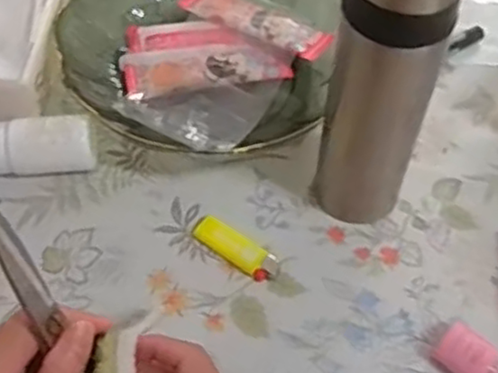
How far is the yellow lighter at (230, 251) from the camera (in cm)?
49.8
